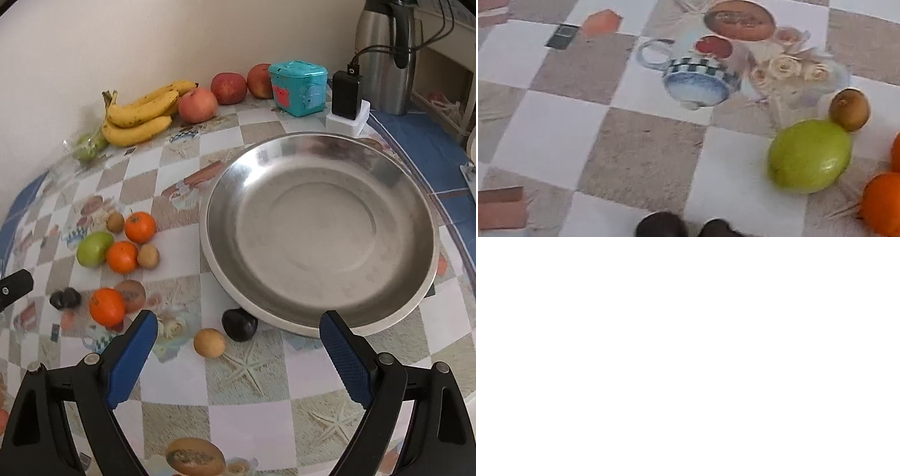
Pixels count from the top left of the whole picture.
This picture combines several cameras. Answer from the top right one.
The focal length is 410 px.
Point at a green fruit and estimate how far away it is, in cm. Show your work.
Pixel: (809, 156)
Endpoints: (767, 156), (851, 156)
Apparent size = 851 - 767 = 84 px
Physical size ≈ 4.6 cm
Distance from the camera = focal length · physical size / apparent size = 410 · 4.6 / 84 = 22.5 cm
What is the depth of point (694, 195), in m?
0.23
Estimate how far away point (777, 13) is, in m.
0.30
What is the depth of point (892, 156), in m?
0.23
